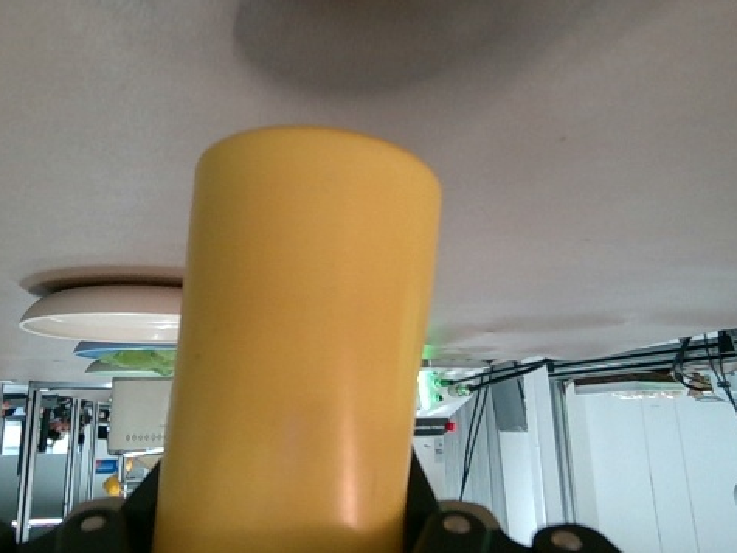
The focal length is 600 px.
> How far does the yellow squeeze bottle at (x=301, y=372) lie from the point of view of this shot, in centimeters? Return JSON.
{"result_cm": 11.2}
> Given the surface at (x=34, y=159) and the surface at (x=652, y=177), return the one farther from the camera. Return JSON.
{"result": "surface at (x=652, y=177)"}
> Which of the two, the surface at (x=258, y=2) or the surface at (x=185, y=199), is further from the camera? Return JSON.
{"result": "surface at (x=185, y=199)"}
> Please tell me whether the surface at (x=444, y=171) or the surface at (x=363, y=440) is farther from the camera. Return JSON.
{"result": "surface at (x=444, y=171)"}
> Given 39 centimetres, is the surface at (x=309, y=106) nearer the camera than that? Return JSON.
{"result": true}
